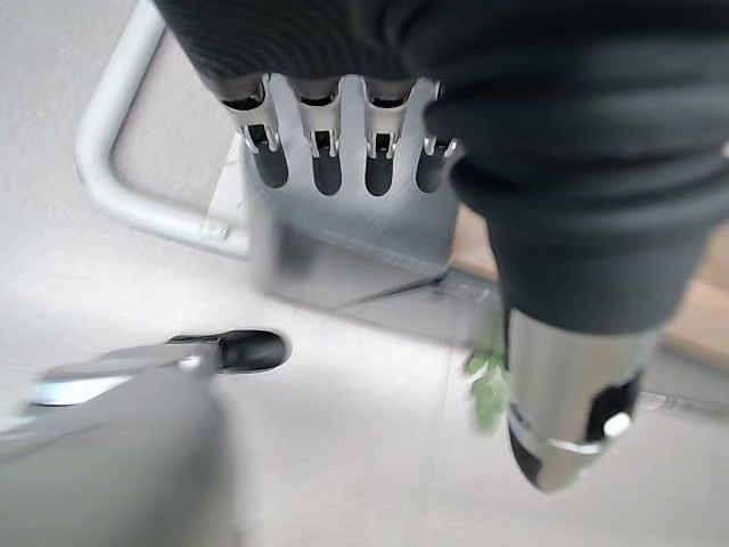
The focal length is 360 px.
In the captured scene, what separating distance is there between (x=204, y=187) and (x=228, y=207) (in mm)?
49

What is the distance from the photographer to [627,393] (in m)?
0.071

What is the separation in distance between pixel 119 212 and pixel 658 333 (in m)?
0.660

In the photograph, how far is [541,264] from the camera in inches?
2.44

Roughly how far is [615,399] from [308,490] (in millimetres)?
626

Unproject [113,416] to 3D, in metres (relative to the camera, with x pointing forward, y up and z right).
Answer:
(0.150, -0.051, -0.108)

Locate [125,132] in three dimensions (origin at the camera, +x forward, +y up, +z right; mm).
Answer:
(567, 254, -388)

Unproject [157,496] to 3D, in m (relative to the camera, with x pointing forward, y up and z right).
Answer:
(0.114, -0.064, -0.068)

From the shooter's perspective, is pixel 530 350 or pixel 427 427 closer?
pixel 530 350

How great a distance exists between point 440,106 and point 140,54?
2.322 feet

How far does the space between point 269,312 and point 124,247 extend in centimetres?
24.1

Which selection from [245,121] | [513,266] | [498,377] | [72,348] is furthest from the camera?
[498,377]

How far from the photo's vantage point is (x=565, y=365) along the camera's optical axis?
0.230ft

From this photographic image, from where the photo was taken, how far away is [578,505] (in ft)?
2.267

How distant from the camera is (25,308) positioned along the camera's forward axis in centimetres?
52.7

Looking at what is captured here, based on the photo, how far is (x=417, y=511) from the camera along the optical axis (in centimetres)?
63.1

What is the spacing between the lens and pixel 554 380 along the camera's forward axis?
2.87 inches

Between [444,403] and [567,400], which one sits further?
[444,403]

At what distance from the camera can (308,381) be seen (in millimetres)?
607

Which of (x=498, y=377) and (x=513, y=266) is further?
(x=498, y=377)

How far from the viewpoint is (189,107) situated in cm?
58.8

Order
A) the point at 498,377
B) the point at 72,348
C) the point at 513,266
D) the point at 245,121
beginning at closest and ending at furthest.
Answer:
the point at 513,266 → the point at 245,121 → the point at 72,348 → the point at 498,377
